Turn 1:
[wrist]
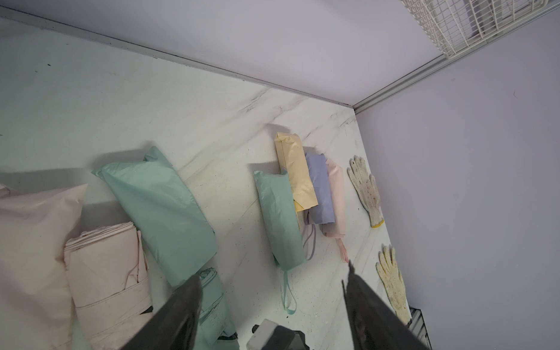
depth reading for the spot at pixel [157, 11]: 29.8cm
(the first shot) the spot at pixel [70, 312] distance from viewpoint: 21.1cm
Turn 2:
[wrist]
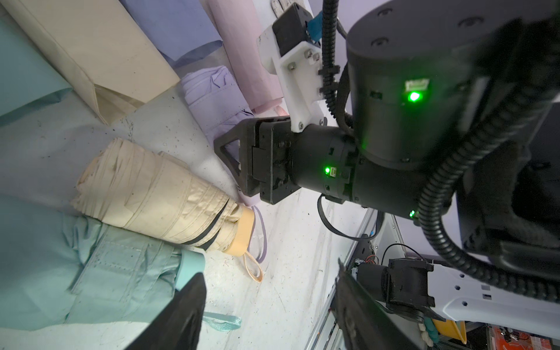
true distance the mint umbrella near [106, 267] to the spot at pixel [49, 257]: 2.8cm
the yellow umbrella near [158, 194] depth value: 15.7cm
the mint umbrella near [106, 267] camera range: 13.1cm
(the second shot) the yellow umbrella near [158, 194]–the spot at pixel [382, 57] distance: 16.7cm
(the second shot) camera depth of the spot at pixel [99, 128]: 17.3cm
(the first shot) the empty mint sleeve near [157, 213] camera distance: 27.7cm
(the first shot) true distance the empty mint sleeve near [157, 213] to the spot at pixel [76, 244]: 8.3cm
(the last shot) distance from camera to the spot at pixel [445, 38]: 6.5cm
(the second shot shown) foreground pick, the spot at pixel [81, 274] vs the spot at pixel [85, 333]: the spot at pixel [81, 274]
